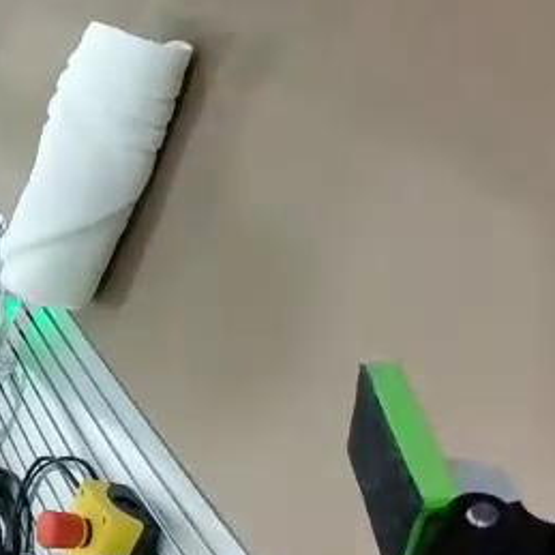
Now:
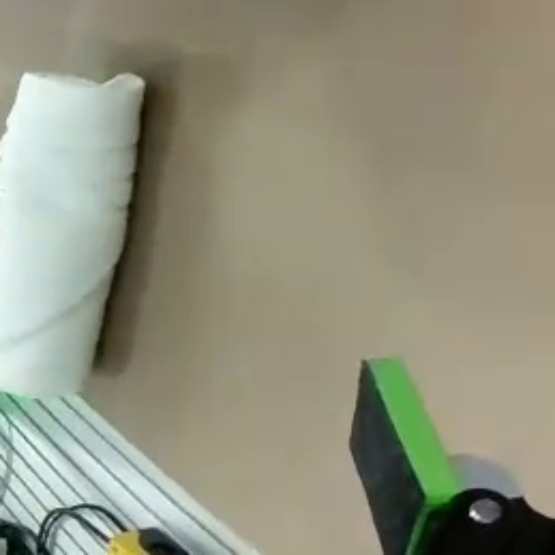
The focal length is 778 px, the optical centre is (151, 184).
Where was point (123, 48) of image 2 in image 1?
[183, 22]
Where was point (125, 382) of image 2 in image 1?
[123, 318]
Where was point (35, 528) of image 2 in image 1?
[21, 474]
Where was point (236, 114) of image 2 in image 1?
[260, 82]
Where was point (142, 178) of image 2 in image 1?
[174, 130]
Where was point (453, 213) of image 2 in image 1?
[413, 176]
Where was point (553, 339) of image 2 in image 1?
[476, 296]
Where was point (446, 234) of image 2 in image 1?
[405, 195]
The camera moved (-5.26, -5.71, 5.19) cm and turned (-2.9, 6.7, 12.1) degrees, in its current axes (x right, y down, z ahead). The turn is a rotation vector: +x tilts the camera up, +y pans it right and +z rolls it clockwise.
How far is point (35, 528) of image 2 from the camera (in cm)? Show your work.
In image 1: (21, 474)
Lens distortion: too large to triangulate
Depth by eye ≈ 86.6 cm
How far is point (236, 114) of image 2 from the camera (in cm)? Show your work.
In image 1: (260, 82)
Lens distortion: small
Without the rotation = (260, 82) rotated by (2.9, -6.7, -12.1) degrees = (142, 32)
Disparity in x = 142 - 236 = -94 px
Pixels from centre = 142 - 151 = -9 px
Depth = (focal length · move right - pixels from centre · move ahead) / disparity = (778 · (-5.26) - (-9) · 5.19) / (-94) = (-4092.28 - (-46.71)) / (-94) = -4045.57 / (-94) = 43.0 cm
